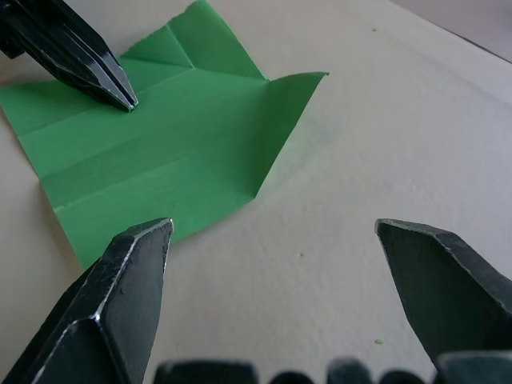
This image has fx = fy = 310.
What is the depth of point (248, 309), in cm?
12.0
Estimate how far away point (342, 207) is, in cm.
14.6
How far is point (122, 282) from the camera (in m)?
0.066
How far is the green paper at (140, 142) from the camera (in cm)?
16.7
